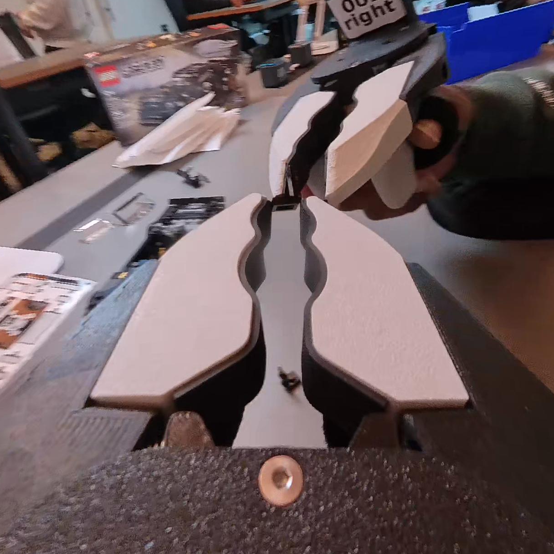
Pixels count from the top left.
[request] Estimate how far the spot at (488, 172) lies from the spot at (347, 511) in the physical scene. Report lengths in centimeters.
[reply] 27.6 cm
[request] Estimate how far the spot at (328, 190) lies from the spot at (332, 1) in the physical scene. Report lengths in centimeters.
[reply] 14.7 cm
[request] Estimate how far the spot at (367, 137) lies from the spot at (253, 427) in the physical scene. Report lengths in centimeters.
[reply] 16.9 cm
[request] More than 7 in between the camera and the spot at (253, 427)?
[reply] Yes
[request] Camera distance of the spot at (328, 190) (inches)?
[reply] 5.5 in
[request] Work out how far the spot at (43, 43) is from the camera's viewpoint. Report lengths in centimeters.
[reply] 200.8 cm
